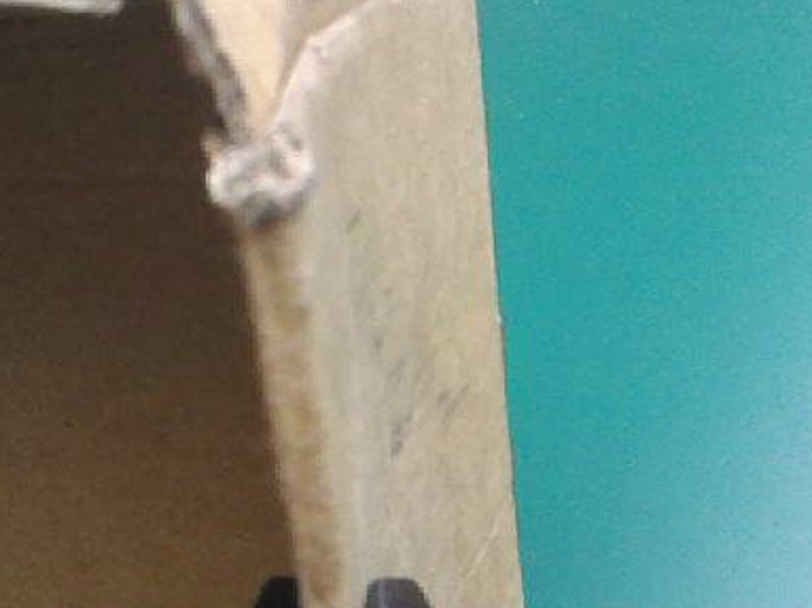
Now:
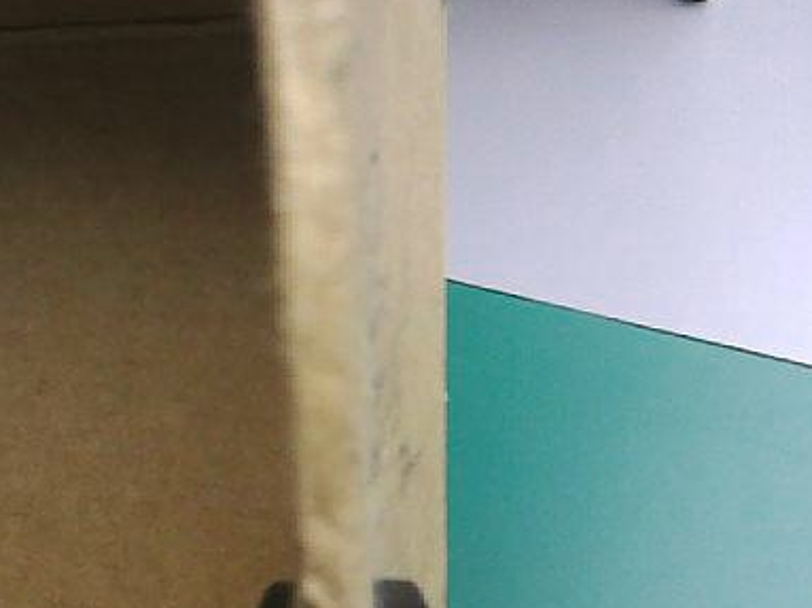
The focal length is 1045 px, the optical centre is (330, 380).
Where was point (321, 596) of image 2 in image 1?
moved
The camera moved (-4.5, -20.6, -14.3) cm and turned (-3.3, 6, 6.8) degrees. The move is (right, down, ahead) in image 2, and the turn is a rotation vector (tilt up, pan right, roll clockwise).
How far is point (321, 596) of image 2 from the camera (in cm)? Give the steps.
Same point in image 1: it moved, so can't triangulate
Depth ≈ 9.6 cm
